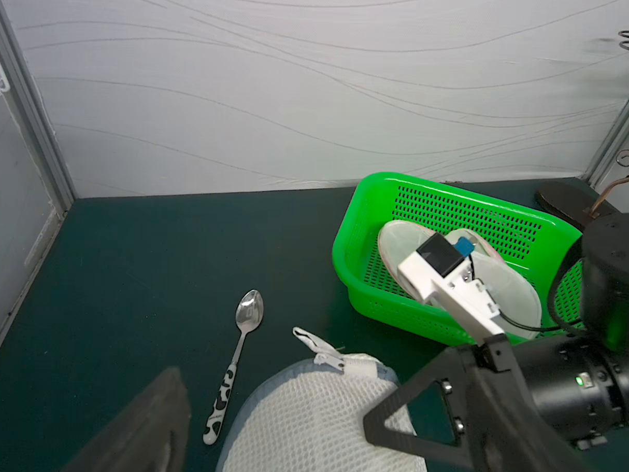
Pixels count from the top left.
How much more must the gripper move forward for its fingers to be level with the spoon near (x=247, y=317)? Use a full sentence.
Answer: For the fingertips to be even with the spoon near (x=247, y=317), the arm must advance 289mm.
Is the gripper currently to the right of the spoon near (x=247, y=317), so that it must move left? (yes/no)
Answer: Yes.
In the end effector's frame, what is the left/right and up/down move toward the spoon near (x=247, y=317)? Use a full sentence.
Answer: In the gripper's own frame, pointing the fingers straight at the spoon near (x=247, y=317) calls for a shift of 108mm left and 268mm down.
